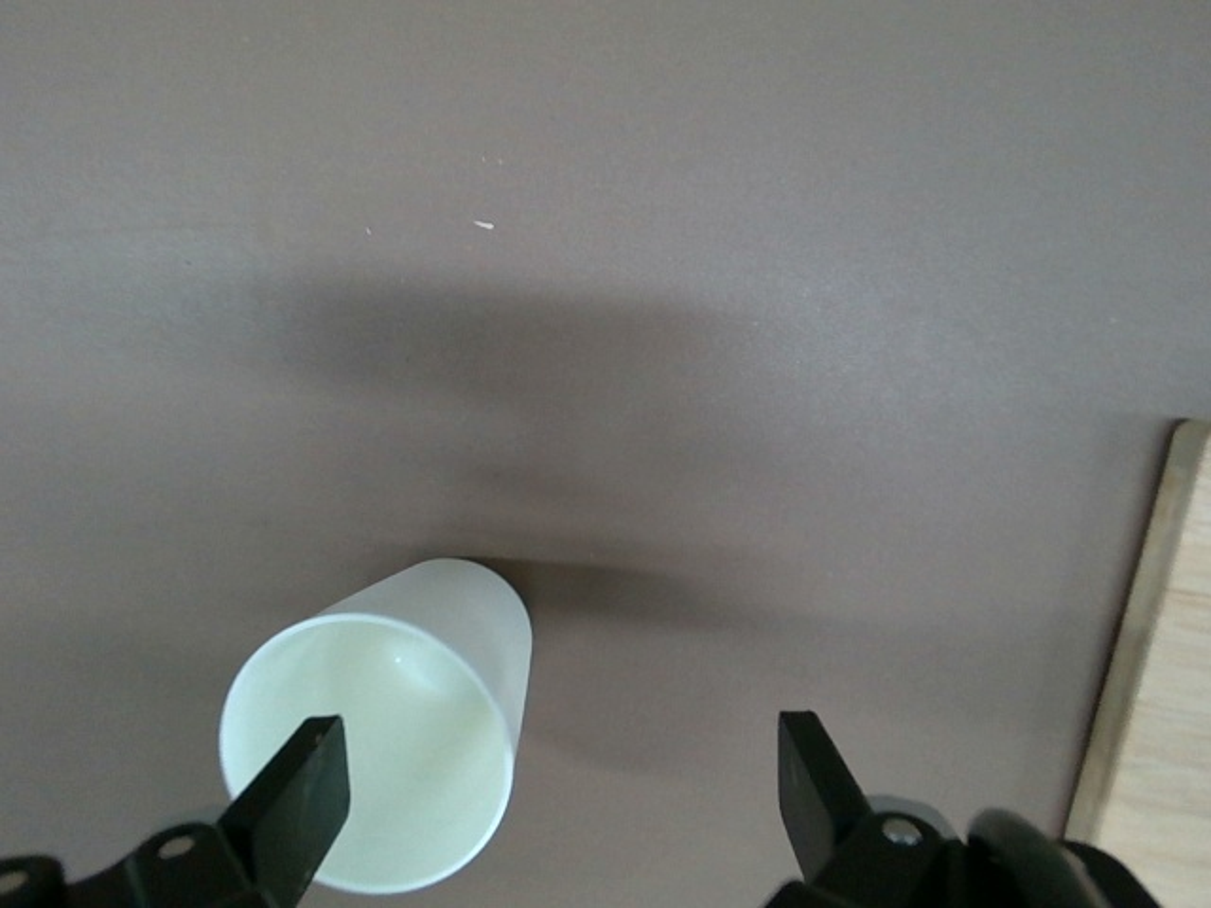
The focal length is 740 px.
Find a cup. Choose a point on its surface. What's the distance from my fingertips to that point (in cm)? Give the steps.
Where the fingertips would meet: pixel (561, 723), depth ≈ 16.4 cm
Cup: pixel (419, 661), depth ≈ 26.1 cm
Ahead = object depth - fingertip depth = 26.1 - 16.4 = 9.7 cm
Right of the fingertips ≈ -5.7 cm
Down from the fingertips ≈ 1.3 cm
Straight-line distance = √(ahead² + right² + down²) = √(9.7² + (-5.7)² + 1.3²) = 11.3 cm
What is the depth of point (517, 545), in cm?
25.3
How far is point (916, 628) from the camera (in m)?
0.245
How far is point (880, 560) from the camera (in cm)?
24.3
